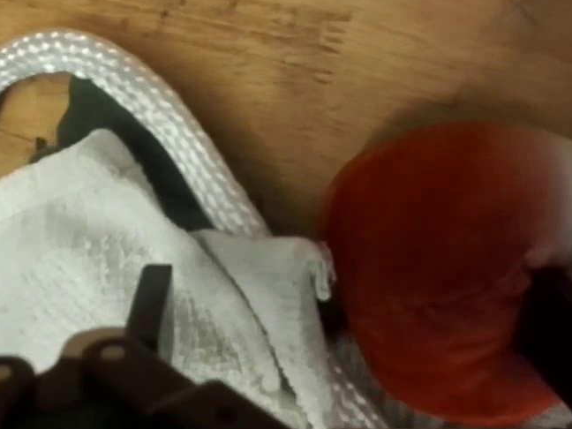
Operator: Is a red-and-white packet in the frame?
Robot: nope
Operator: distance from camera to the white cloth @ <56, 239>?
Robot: 8.2 inches
